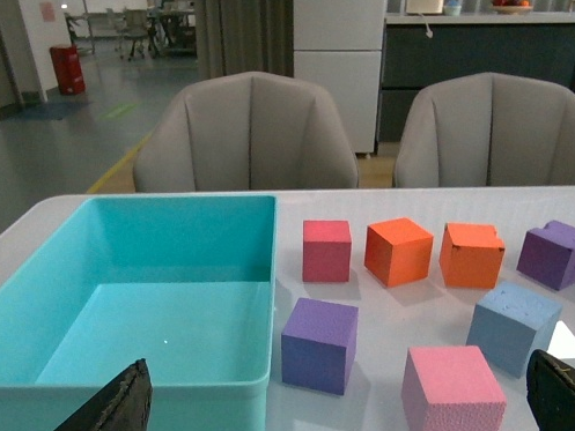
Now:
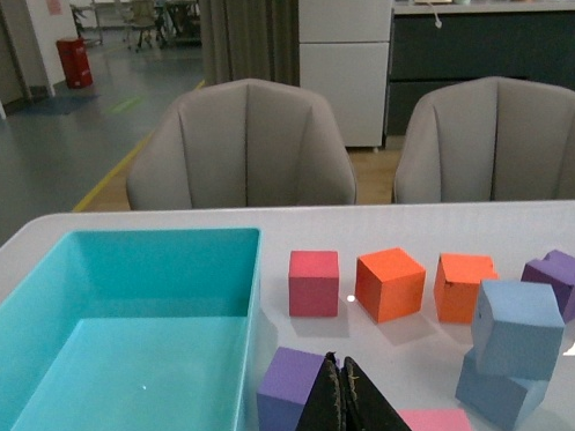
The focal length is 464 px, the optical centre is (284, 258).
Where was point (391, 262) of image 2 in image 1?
[400, 229]
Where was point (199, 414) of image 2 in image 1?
[222, 363]
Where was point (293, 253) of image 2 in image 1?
[305, 222]
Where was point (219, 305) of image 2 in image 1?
[234, 272]
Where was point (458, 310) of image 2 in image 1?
[465, 274]
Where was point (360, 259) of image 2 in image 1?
[370, 227]
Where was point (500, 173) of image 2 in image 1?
[495, 162]
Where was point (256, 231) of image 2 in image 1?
[271, 198]
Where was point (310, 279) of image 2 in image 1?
[324, 243]
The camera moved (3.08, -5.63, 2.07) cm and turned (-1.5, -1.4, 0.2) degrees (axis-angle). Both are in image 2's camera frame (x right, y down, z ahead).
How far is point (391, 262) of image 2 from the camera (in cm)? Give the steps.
In image 1: (400, 229)
Lens distortion: small
Corrected for the turn = (400, 229) rotated by (1.5, 1.4, -0.2) degrees = (412, 216)
Parallax in y = 216 - 262 = -46 px
Pixels from centre = 216 - 258 = -42 px
Depth = (focal length · move down - pixels from centre · move ahead) / parallax = (464 · (-5.63) - (-42) · 2.07) / (-46) = (-2612.32 - (-86.94)) / (-46) = -2525.38 / (-46) = 54.9 cm
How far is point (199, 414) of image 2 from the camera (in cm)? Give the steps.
In image 1: (222, 363)
Lens distortion: small
Corrected for the turn = (222, 363) rotated by (1.5, 1.4, -0.2) degrees = (234, 350)
Parallax in y = 350 - 414 = -64 px
Pixels from centre = 350 - 258 = 92 px
Depth = (focal length · move down - pixels from centre · move ahead) / parallax = (464 · (-5.63) - 92 · 2.07) / (-64) = (-2612.32 - 190.44) / (-64) = -2802.76 / (-64) = 43.8 cm
